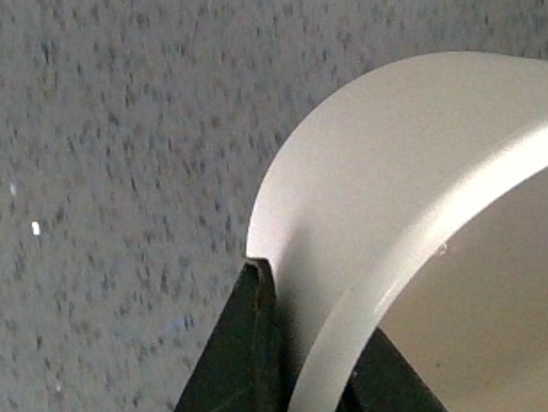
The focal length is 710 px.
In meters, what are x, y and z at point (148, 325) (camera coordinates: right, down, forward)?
(-0.039, 0.037, 0.222)

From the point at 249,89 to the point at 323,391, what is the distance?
15.5 cm

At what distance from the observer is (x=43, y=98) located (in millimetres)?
213

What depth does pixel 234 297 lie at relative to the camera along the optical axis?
0.090 meters

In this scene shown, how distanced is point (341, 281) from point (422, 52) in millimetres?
164

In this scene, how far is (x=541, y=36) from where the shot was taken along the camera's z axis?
0.228 meters

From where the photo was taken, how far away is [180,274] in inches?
8.74

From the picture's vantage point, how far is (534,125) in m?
0.069

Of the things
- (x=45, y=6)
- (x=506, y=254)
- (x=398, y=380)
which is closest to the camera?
(x=398, y=380)

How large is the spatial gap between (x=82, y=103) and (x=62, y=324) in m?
0.069

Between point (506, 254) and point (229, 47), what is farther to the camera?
point (229, 47)

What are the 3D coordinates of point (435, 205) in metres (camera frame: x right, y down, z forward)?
(0.015, 0.000, 0.070)

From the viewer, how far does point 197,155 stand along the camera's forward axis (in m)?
0.220

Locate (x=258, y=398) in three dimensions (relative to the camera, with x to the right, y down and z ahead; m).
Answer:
(-0.002, 0.019, 0.073)

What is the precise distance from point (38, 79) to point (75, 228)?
1.88 inches

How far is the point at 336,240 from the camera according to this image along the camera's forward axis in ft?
0.287

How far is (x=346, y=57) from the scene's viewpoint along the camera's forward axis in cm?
22.2

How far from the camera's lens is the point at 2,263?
21.6cm

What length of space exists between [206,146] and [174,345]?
0.062m

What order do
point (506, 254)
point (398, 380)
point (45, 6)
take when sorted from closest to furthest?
1. point (398, 380)
2. point (506, 254)
3. point (45, 6)

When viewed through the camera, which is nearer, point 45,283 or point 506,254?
point 506,254

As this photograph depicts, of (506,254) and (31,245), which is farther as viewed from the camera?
(31,245)
